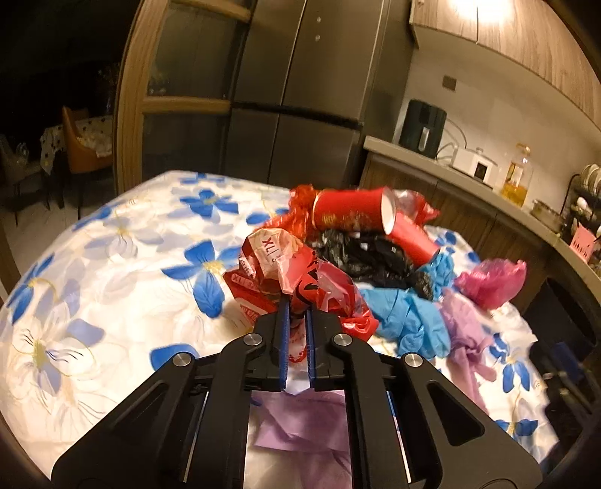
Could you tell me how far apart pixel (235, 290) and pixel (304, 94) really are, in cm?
91.9

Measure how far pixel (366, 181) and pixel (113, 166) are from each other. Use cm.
115.1

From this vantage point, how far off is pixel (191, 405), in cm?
5.3

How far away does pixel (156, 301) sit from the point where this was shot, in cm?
15.7

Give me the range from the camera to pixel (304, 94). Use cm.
80.8

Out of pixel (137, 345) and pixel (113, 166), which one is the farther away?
pixel (113, 166)

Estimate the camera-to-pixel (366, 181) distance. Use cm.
93.7

